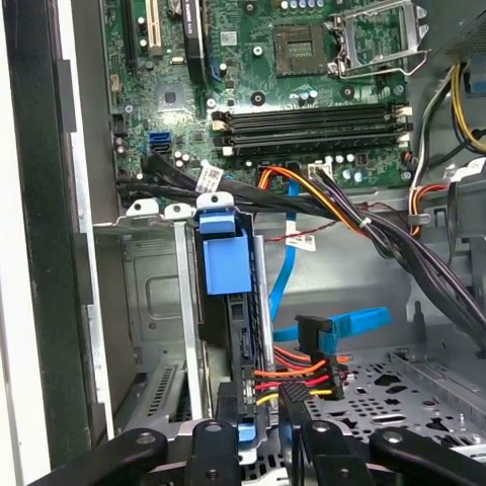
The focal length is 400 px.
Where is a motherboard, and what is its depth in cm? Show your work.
Location: (231, 85)
Opposite edges: (109, 94), (406, 94)
Size in pixels = 406 - 109 = 297 px
Actual size ≈ 24.4 cm
Depth = focal length × actual size / size in pixels = 400 × 24.4 / 297 = 32.9 cm
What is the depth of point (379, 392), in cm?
28.5
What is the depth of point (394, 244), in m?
0.275
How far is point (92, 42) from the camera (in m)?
0.290
